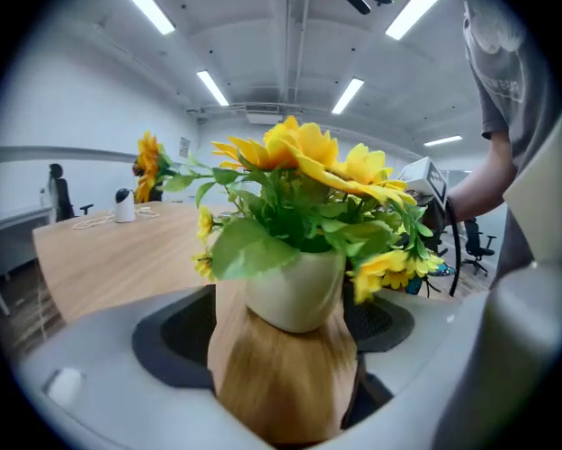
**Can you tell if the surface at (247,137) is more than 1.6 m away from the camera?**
Yes

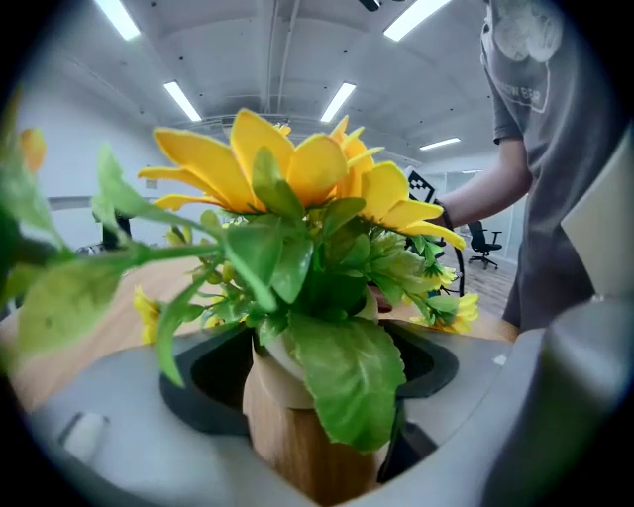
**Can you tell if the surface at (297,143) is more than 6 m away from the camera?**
No

